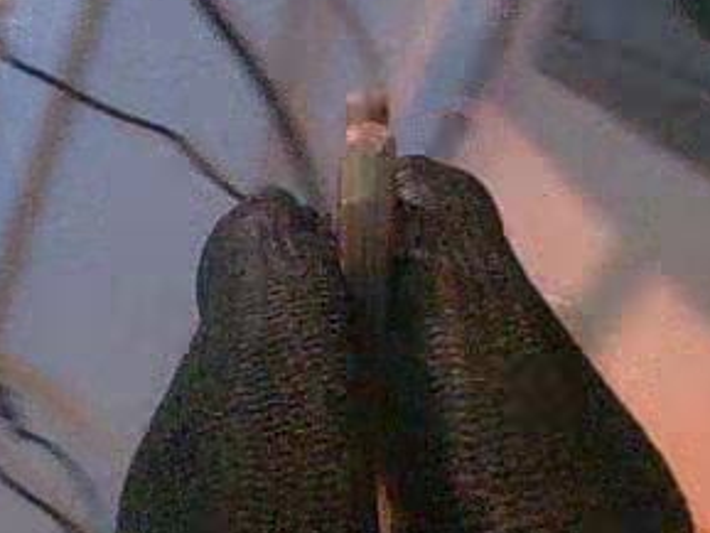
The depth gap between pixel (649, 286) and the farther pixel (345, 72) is 0.187 meters.
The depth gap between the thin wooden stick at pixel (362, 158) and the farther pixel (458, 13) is 0.397 meters.
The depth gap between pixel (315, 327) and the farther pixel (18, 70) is 0.380 meters.
